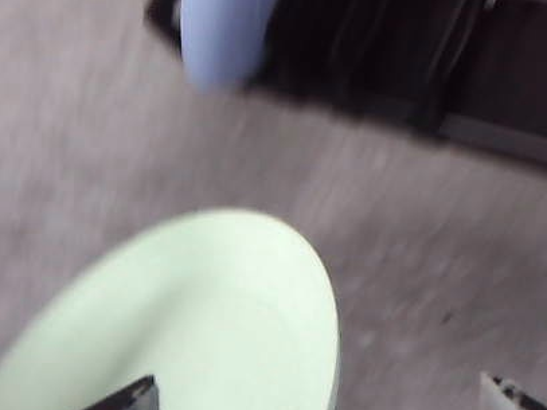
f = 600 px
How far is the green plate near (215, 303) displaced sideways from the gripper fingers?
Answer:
It's 0.059 m to the left.
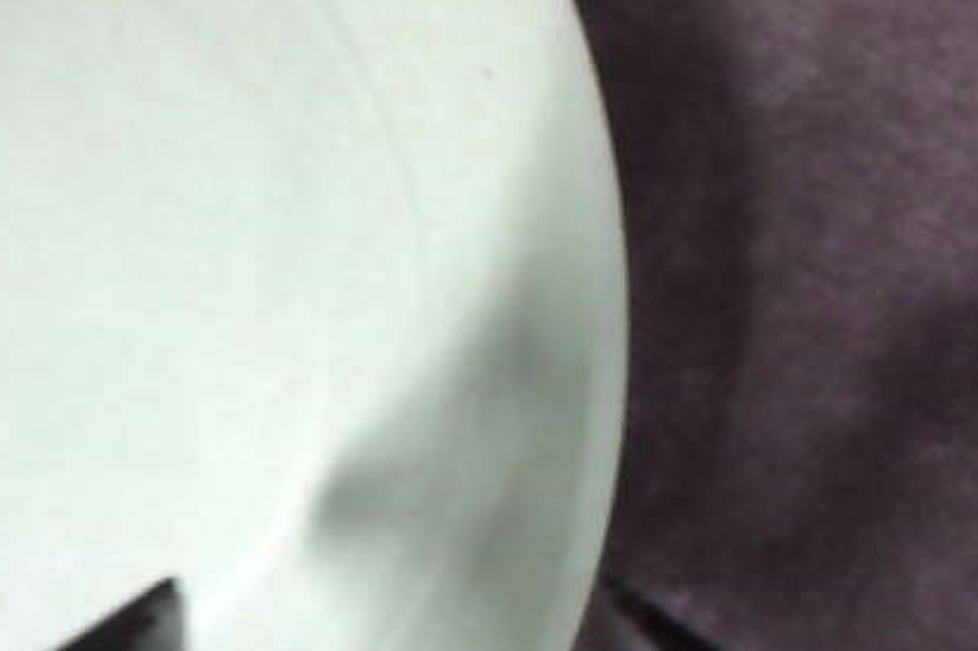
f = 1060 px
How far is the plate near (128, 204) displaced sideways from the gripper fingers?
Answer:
It's 0.040 m to the left.
